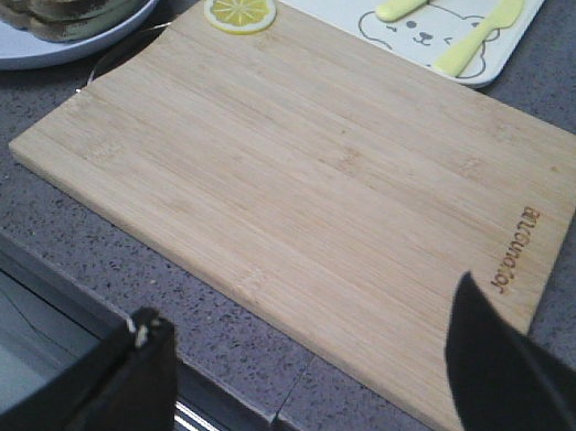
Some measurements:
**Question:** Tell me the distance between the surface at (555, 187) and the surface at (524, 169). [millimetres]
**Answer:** 23

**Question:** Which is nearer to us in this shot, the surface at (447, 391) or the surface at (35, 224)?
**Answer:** surface at (447, 391)

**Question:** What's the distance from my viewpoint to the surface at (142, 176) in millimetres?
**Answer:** 350

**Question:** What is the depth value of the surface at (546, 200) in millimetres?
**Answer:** 359

